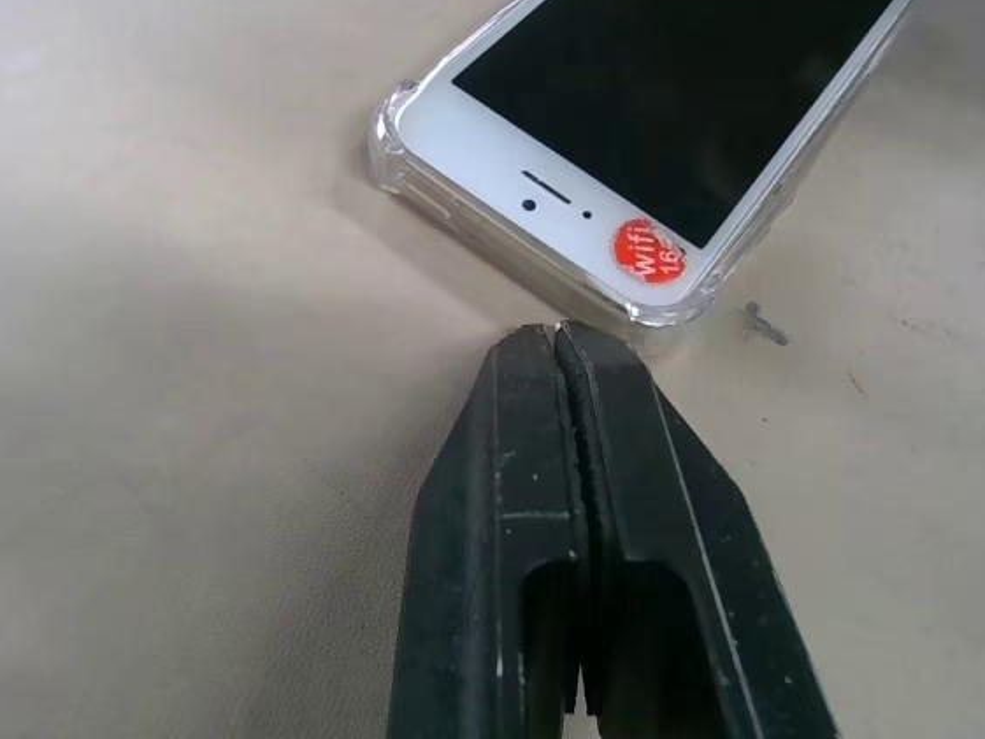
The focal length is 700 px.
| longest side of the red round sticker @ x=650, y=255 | 1.1cm |
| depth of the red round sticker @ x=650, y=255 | 10.6cm |
